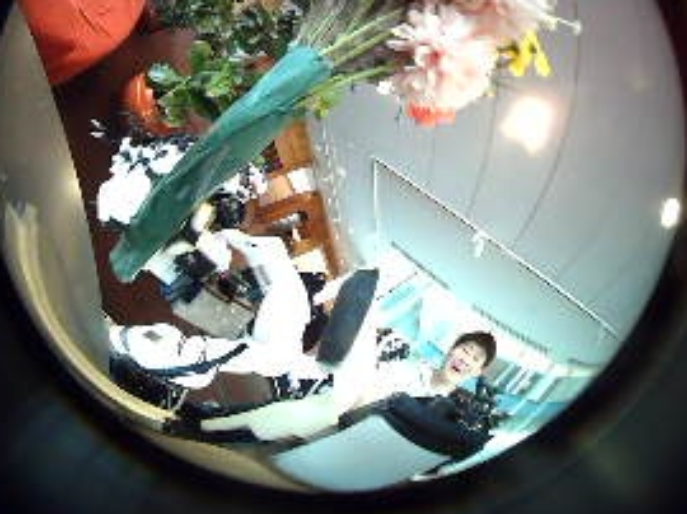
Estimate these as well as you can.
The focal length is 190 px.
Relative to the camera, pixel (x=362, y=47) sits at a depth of 5.6 centimetres.
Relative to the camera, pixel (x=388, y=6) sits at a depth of 3.8 centimetres.
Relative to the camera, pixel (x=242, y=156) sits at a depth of 9.4 centimetres.
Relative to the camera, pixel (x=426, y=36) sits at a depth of 4.4 centimetres.
